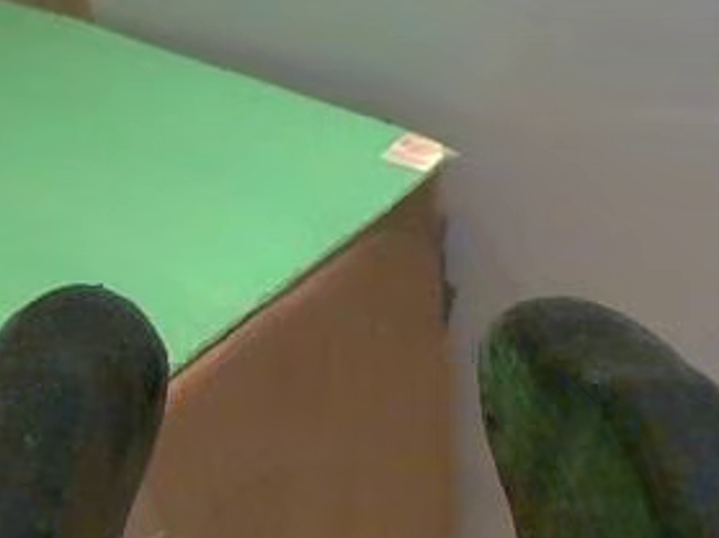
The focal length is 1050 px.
How much distance separates the camera from the point at (393, 86) (millimeters)? Reply in plain English.
That's 547 millimetres.
The point at (689, 153) — depth (millimeters)? Reply in plain English.
It's about 472 millimetres away.
Of the point at (112, 359) and the point at (60, 227), which one is farther from the camera? Reply in plain English.
I think the point at (60, 227).
The point at (29, 389) or the point at (676, 111), which one's closer? Reply in plain English.
Pretty sure it's the point at (29, 389).
